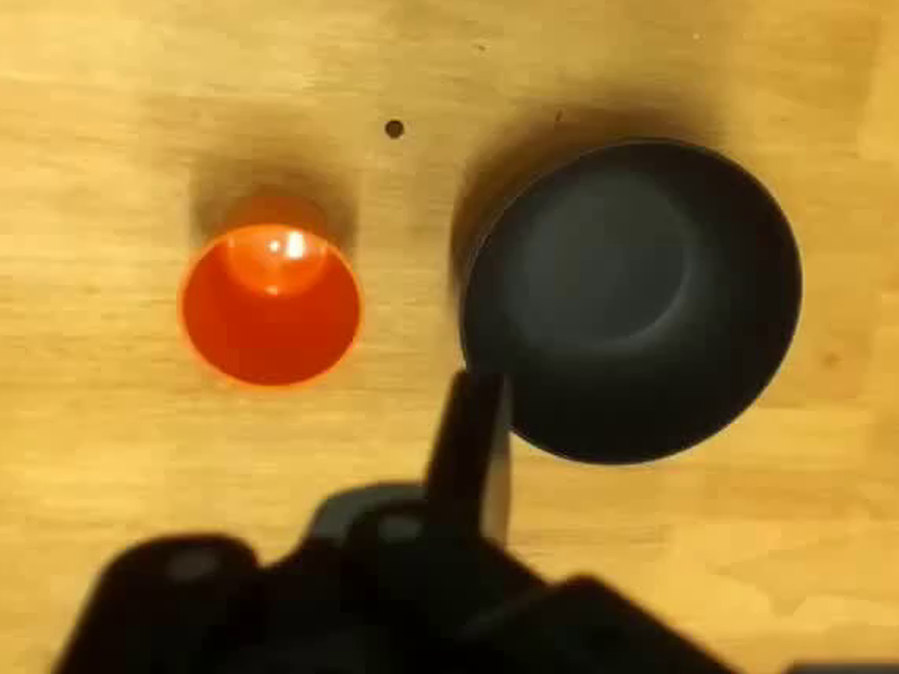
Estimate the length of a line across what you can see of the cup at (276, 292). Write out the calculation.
Real span ~ 8.6 cm
Opposite edges: (202, 247), (355, 340)
Span in pixels = sqrt((355 - 202)**2 + (340 - 247)**2) = 179 px
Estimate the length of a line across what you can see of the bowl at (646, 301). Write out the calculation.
Real span ~ 16.6 cm
Opposite edges: (545, 173), (722, 428)
Span in pixels = sqrt((722 - 545)**2 + (428 - 173)**2) = 310 px
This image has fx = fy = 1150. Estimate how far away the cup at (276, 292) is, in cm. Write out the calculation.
Distance = focal length * real span / span in pixels = 1150 * 8.6 / 179 = 55.3 cm
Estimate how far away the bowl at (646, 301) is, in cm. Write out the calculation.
Distance = focal length * real span / span in pixels = 1150 * 16.6 / 310 = 61.6 cm
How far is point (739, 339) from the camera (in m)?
0.61
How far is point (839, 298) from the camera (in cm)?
65.5
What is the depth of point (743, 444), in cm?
67.8
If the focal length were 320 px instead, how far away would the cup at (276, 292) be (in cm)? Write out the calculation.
Distance = focal length * real span / span in pixels = 320 * 8.6 / 179 = 15.4 cm
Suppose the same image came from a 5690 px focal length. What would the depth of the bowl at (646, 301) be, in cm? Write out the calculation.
Distance = focal length * real span / span in pixels = 5690 * 16.6 / 310 = 304.7 cm
